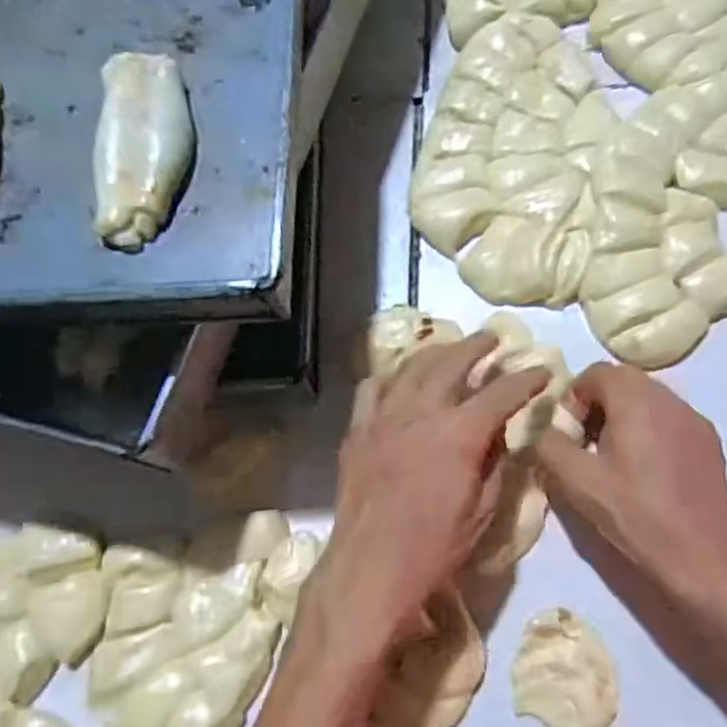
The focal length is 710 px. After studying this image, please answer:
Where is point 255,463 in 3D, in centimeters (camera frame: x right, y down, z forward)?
(-6.2, 6.0, 43.0)

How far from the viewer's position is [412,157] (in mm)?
500

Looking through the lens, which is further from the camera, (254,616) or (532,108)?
(532,108)

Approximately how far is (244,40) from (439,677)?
362 mm

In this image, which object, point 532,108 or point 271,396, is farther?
point 532,108

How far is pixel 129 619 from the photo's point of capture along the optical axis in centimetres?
41.0

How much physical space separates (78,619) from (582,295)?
35.7cm

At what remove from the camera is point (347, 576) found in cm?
31.9

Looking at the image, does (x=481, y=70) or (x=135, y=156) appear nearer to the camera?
(x=135, y=156)

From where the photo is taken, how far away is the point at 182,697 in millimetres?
388

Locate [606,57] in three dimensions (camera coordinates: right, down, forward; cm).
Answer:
(17.9, -22.3, 50.7)

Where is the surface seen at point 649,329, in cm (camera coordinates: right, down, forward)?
(17.9, -2.1, 42.9)

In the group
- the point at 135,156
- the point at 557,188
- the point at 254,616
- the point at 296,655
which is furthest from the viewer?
the point at 557,188

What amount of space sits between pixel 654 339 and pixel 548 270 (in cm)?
7.9

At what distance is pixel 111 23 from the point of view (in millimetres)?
419

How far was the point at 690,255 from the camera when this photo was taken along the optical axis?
17.18 inches

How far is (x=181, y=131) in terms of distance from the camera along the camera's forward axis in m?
0.374

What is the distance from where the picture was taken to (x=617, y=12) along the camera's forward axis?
51.3 centimetres

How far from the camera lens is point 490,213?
1.556 ft

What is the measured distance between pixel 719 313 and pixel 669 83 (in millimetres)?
173

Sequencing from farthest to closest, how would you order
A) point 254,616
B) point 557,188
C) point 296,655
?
point 557,188 → point 254,616 → point 296,655

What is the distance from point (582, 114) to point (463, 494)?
29.8 centimetres

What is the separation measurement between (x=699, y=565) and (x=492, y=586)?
4.78 inches
